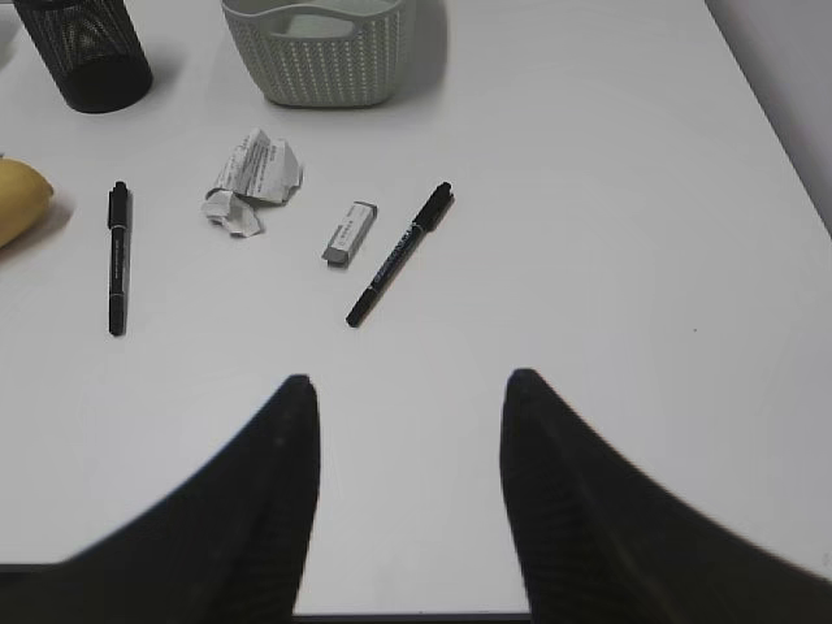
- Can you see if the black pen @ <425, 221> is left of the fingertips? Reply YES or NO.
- NO
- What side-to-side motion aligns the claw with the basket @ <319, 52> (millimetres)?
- 62 millimetres to the left
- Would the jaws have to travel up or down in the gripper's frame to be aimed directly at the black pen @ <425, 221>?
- down
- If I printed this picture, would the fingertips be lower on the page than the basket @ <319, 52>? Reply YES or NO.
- YES
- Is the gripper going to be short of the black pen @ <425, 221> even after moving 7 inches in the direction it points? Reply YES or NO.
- YES
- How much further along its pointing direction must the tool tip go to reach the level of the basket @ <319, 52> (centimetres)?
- roughly 41.7 centimetres
